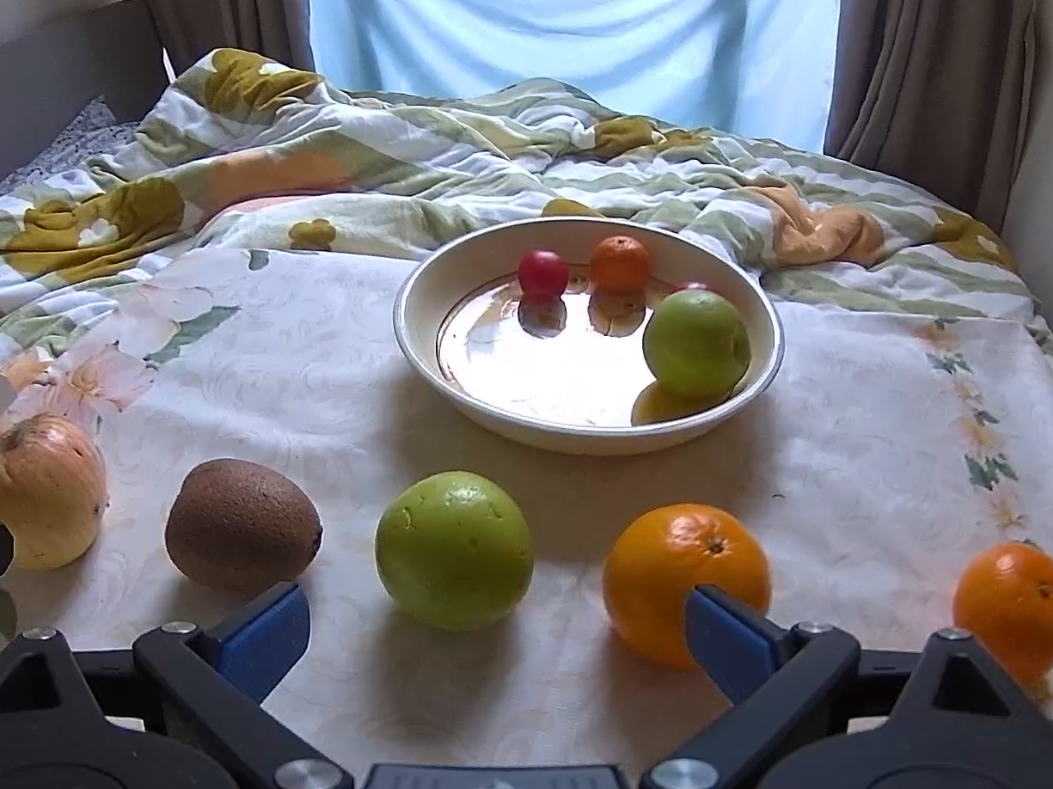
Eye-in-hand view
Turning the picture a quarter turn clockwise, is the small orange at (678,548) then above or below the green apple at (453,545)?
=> below
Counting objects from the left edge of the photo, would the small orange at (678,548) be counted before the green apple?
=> no
